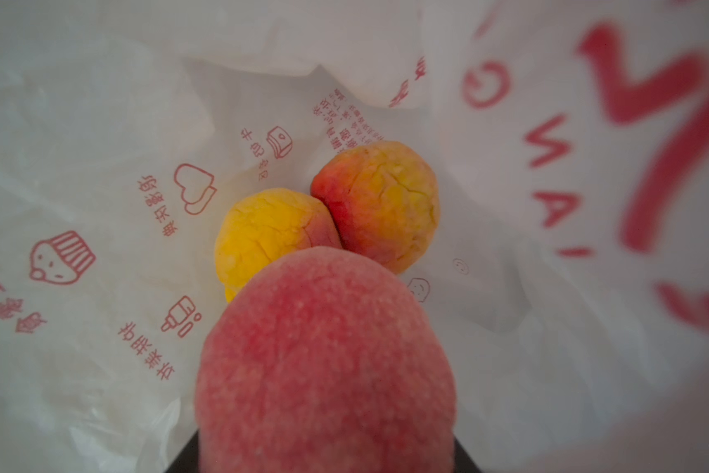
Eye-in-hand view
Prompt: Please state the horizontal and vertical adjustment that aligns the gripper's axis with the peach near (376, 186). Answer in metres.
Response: 0.025 metres to the right, 0.053 metres up

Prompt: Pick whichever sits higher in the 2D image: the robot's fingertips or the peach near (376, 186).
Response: the peach near (376, 186)

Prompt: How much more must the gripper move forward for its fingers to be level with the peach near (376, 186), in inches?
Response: 2.7 inches

